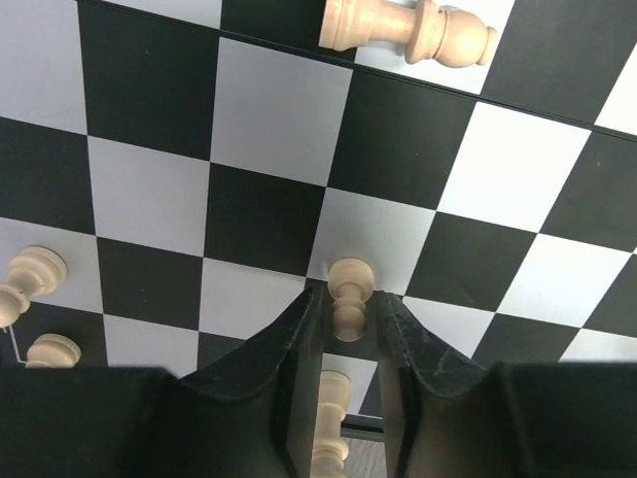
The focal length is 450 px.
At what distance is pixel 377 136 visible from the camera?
12.8 centimetres

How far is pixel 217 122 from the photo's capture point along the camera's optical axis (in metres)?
0.13

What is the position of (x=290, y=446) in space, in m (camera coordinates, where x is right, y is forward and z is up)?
(-0.005, 0.088, -0.041)

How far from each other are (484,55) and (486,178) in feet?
0.13

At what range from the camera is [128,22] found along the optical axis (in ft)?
0.39

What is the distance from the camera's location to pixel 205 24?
0.382 feet

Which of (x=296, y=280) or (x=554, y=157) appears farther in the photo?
(x=296, y=280)

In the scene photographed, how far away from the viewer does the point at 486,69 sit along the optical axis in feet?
0.38

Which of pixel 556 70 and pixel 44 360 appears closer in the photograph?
pixel 556 70

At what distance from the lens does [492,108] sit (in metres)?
0.12

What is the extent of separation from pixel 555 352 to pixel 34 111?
19.6 centimetres

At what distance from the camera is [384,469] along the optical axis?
0.25 metres

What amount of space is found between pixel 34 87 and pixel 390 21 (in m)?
0.10

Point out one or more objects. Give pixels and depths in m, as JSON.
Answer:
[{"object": "pale pawn", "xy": [350, 298], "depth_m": 0.139}]

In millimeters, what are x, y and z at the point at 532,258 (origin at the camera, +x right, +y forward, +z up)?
(73, 146, -7)

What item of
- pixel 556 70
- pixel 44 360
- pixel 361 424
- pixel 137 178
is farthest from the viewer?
pixel 361 424

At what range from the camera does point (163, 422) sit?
0.04 metres

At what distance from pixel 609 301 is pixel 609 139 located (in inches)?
2.52
